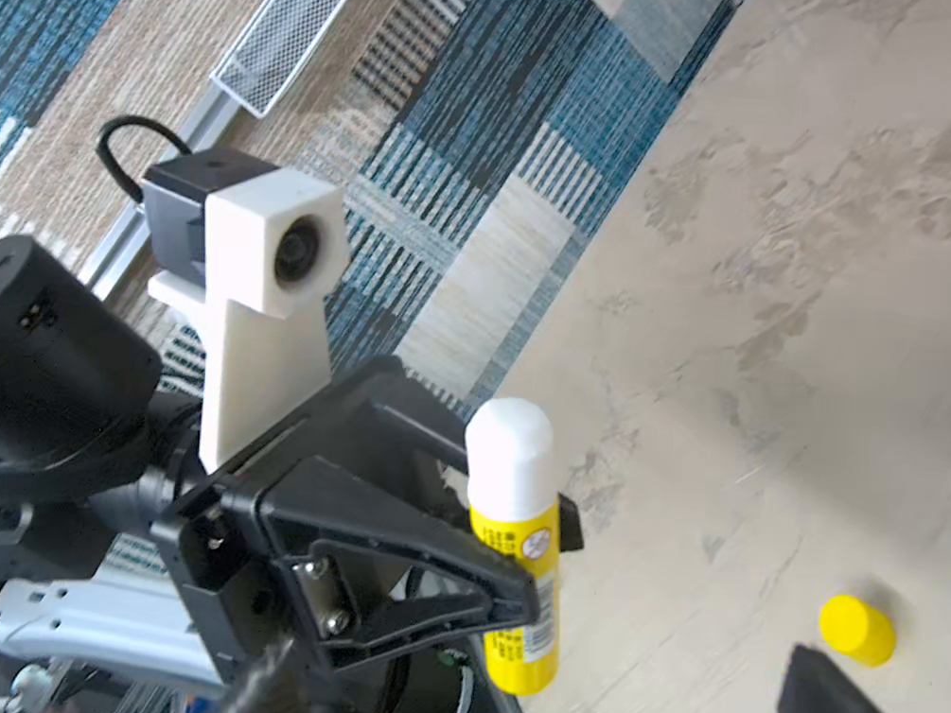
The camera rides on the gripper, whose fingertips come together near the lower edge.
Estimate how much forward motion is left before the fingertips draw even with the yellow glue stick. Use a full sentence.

Along the tool axis, the yellow glue stick sits beyond the tool tip by 0.067 metres.

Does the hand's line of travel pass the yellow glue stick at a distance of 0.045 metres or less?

yep

